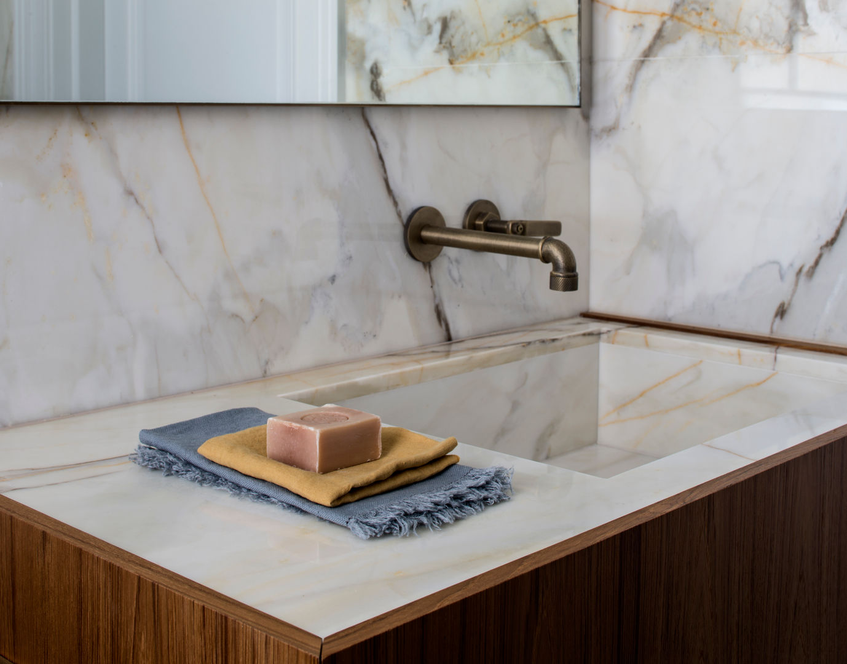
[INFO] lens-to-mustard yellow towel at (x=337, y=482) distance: 92 cm
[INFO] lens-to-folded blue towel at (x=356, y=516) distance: 90 cm
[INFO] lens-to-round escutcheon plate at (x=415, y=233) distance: 137 cm
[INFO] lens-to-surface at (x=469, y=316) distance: 145 cm
